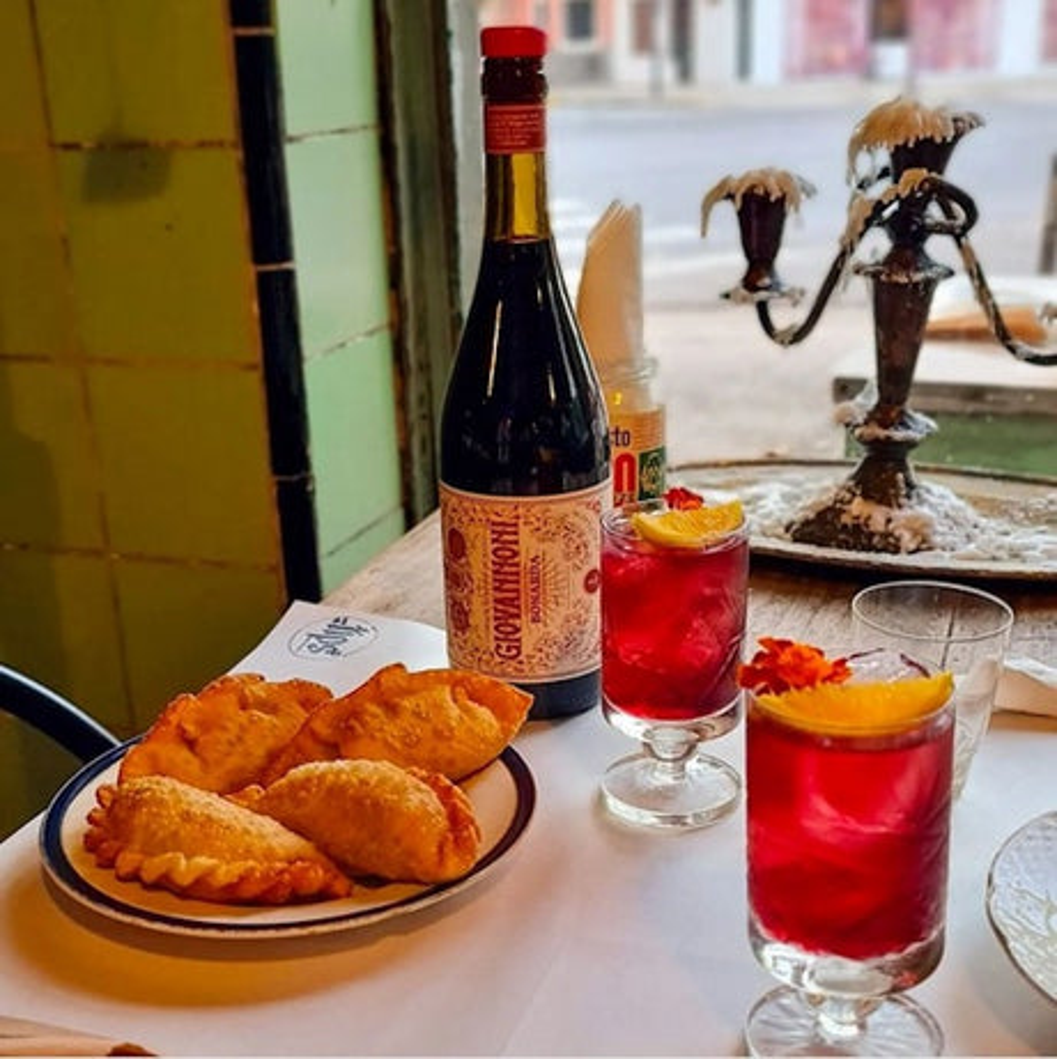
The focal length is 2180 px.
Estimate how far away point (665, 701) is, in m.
0.89
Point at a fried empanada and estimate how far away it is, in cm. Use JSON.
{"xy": [412, 722], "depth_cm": 87.2}
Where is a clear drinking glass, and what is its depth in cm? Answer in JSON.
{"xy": [672, 669], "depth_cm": 88.2}
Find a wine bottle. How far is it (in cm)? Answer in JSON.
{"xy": [522, 426], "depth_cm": 95.1}
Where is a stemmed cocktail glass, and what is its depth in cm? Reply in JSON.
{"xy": [849, 853], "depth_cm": 72.8}
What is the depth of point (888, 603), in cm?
95.8
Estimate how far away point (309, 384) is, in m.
1.38
